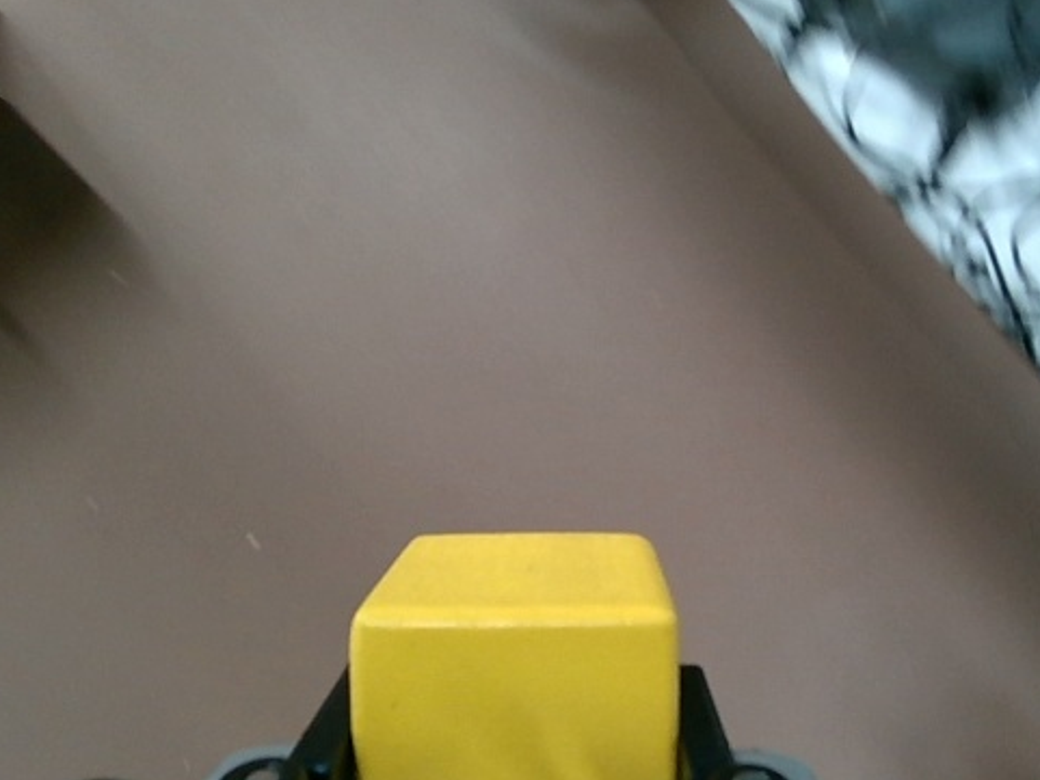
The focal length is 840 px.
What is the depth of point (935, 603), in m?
0.55
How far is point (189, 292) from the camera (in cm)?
53.0
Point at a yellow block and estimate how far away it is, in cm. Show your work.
Position in the image: (511, 655)
Edges: (353, 724), (675, 724)
Apparent span = 675 - 353 = 322 px
Real span ≈ 5.1 cm
Distance from the camera = focal length · real span / apparent span = 840 · 5.1 / 322 = 13.3 cm
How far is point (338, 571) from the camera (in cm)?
53.2
